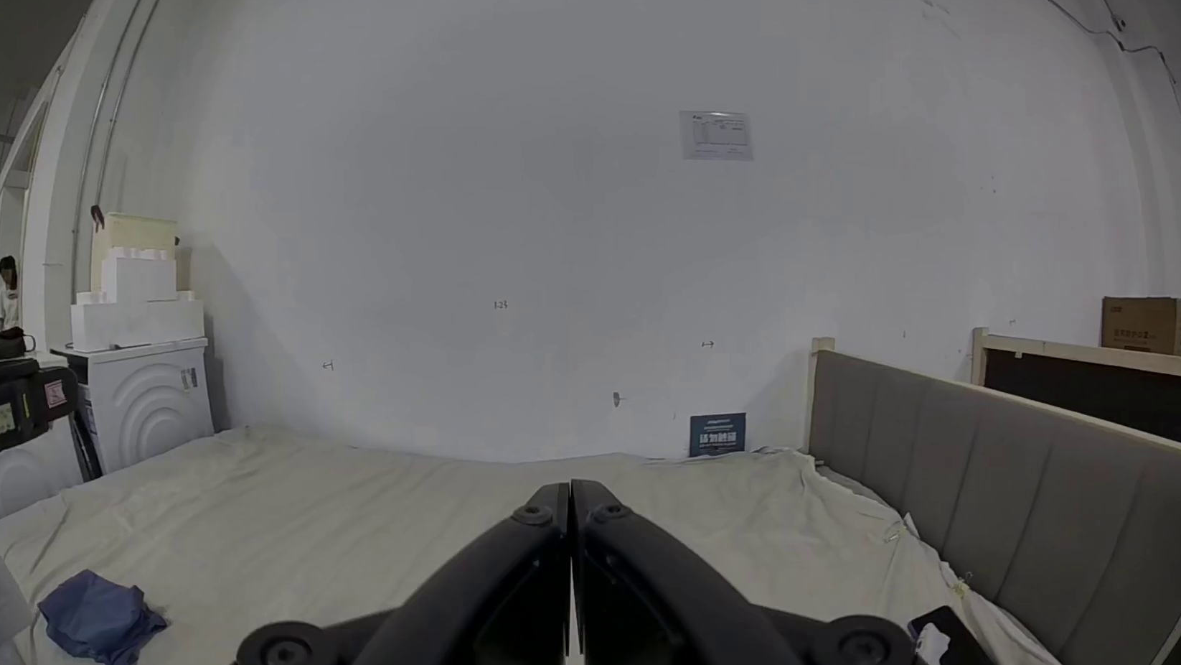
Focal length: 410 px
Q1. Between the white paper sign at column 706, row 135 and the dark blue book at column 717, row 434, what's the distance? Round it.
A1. 0.91m

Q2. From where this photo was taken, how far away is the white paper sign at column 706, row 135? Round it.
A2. 1.13m

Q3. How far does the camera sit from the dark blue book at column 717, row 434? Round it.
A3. 1.15m

